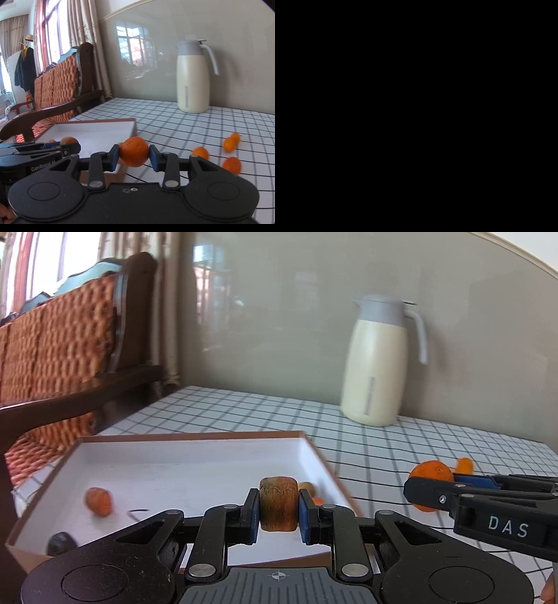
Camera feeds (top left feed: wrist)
Distance from the orange at pixel (134,152) to the point at (38,74)?
Around 226.7 cm.
Identify the one closer to the camera: the orange at pixel (134,152) or the point at (38,74).
The orange at pixel (134,152).
How far from the camera would you say the point at (215,36) is?
Around 38.3 cm.
What's the camera depth reading for the point at (35,93)?
Around 150.1 cm.
Camera-to-point at (66,44) range?
Around 119.1 cm.
Which object has the greater depth, the point at (61,40) or the point at (202,92)?
The point at (61,40).
Give me the range from the camera to the point at (111,133).
Around 39.7 cm.
How far is the point at (35,93) located from the point at (215,36)?
Around 216.4 cm.
